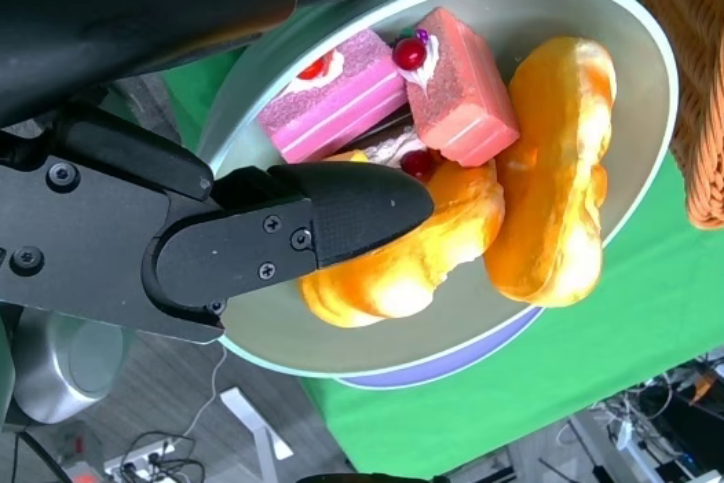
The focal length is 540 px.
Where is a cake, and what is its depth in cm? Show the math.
Position in the image: (464, 90)
Opposite edges: (429, 14), (479, 165)
Apparent size = √((479 - 429)² + (165 - 14)²) = 159 px
Actual size ≈ 6.3 cm
Distance = focal length · actual size / apparent size = 540 · 6.3 / 159 = 21.4 cm
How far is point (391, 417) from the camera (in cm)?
53.0
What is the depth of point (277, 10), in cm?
9.8
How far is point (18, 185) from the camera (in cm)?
9.4
